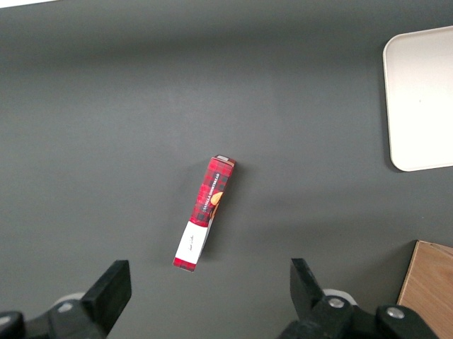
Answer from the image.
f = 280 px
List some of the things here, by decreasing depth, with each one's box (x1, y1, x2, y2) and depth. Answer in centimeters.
- white plastic tray: [383, 26, 453, 171]; 52.6 cm
- brown wooden block: [398, 241, 453, 339]; 51.0 cm
- red and white box: [173, 155, 236, 272]; 48.4 cm

